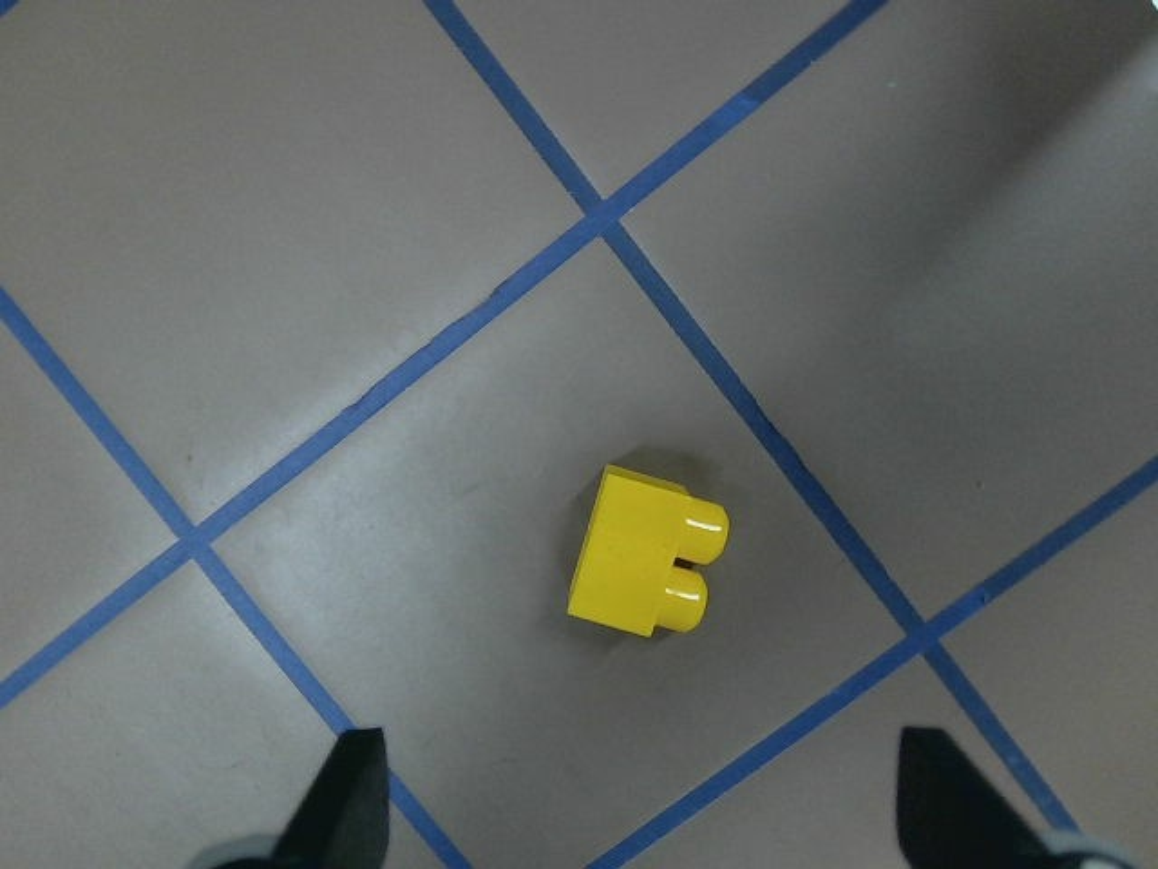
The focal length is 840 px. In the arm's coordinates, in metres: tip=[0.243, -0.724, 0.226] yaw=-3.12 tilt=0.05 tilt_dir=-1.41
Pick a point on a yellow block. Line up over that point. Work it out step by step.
Yellow block: at (628, 587)
Where the gripper would land: (620, 545)
Error right in the image ~ 0.004 m
Error up in the image ~ -0.018 m
Image right, in the arm's axes = (cos(yaw), sin(yaw)) = (cos(-3.12), sin(-3.12)) = (-1.000, -0.022)
Image up, in the arm's axes = (-sin(yaw), cos(yaw)) = (0.022, -1.000)
Move = error right * image right + error up * image up = 0.004 * (-1.000, -0.022) + (-0.018) * (0.022, -1.000) = (-0.004, 0.018) m
Goal = tip + move = (0.243, -0.724) + (-0.004, 0.018) = (0.239, -0.706) m
Distance to move = sqrt((-0.004)**2 + 0.018**2) = 0.018 m
Lined up before moving (within 0.02 m)? 0.018 < 0.02, so yes
